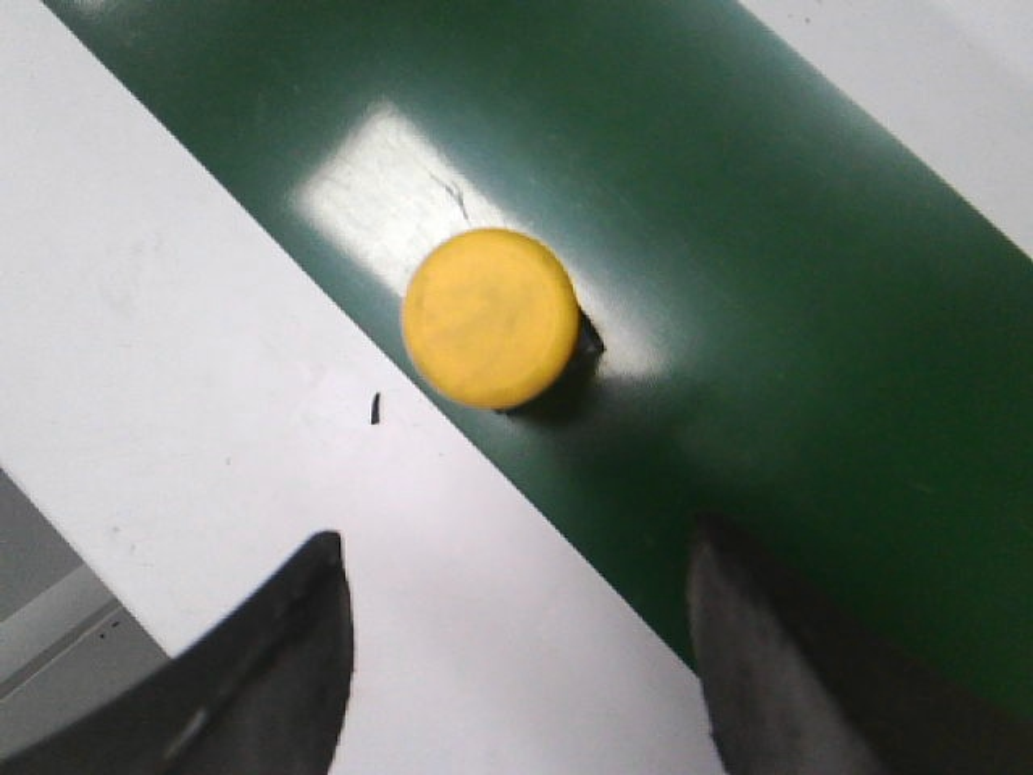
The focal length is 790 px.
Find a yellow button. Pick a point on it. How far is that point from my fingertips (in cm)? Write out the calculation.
Where the fingertips would meet: at (531, 586), depth ≈ 11.7 cm
Yellow button: at (489, 310), depth ≈ 11.8 cm
Forward = object depth - fingertip depth = 11.8 - 11.7 = 0.1 cm
Right of the fingertips ≈ -0.6 cm
Down from the fingertips ≈ -4.1 cm
Total distance = √(forward² + right² + down²) = √(0.1² + (-0.6)² + (-4.1)²) = 4.1 cm
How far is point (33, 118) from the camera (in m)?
0.348
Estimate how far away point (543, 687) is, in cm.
30.5
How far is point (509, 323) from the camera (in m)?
0.118
